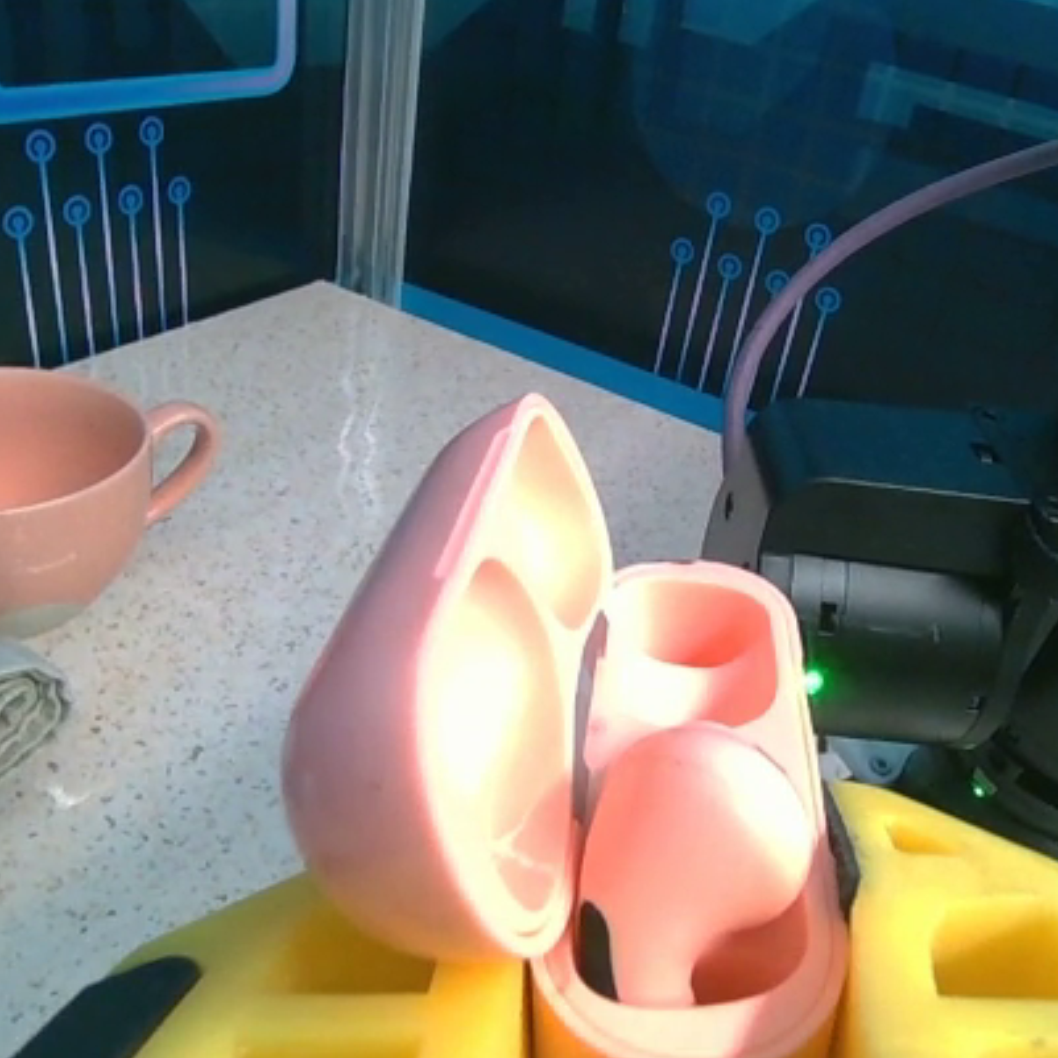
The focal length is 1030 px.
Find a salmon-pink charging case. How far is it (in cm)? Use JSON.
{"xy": [434, 729], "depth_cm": 5.6}
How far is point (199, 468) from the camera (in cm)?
46.5
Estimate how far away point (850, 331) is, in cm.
70.1
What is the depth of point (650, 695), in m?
0.093
